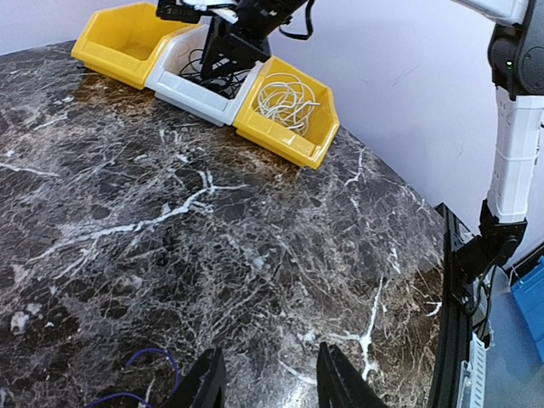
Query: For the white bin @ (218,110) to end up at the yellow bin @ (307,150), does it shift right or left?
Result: right
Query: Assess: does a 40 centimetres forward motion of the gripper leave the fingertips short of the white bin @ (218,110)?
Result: No.
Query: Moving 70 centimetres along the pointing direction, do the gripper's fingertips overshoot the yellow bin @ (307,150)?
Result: Yes.
